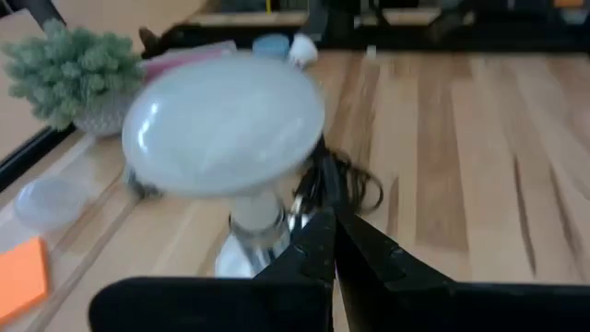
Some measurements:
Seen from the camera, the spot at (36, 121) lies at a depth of 493mm.
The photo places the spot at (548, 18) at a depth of 478mm.
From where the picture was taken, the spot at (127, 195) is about 341mm away.
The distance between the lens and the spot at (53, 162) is 402mm.
